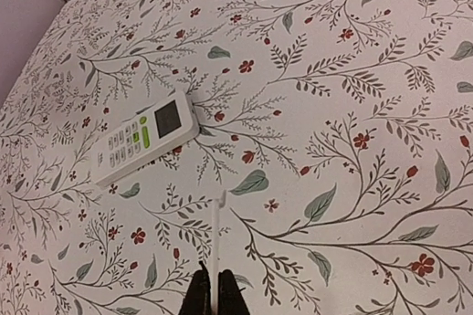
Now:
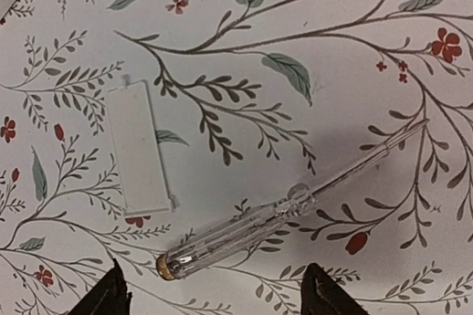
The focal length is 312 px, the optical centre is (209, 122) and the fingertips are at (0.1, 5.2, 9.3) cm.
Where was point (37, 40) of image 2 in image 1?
[177, 189]
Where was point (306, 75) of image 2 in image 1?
[329, 268]
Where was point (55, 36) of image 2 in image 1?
[190, 192]
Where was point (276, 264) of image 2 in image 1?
out of view
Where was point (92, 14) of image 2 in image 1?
[218, 190]
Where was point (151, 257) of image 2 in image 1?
out of view
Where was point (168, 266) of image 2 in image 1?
out of view
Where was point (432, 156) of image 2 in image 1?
out of view
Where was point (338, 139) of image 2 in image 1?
[336, 307]
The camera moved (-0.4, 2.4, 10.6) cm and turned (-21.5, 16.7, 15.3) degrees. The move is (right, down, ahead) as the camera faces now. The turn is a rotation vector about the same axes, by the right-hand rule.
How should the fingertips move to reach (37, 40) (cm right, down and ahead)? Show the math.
Same point in image 1: (177, 189)
Lens distortion: too large to triangulate
Estimated depth ≈ 16.5 cm
Right of the camera ≈ -10.4 cm
Down from the camera ≈ -5.0 cm
From the fingertips = (right, down, depth) − fingertips = (-10.4, -5.0, 16.5) − (0.1, 5.2, 9.3) = (-10.5, -10.2, 7.2) cm
Is that point where the fingertips would close? no
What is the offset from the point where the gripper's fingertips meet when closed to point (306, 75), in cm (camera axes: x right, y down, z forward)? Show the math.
Same point in image 1: (329, 268)
Lens distortion: too large to triangulate
Estimated depth ≈ 12.3 cm
Right of the camera ≈ 4.0 cm
Down from the camera ≈ -1.9 cm
From the fingertips = (right, down, depth) − fingertips = (4.0, -1.9, 12.3) − (0.1, 5.2, 9.3) = (3.9, -7.1, 3.0) cm
Is that point where the fingertips would close? no
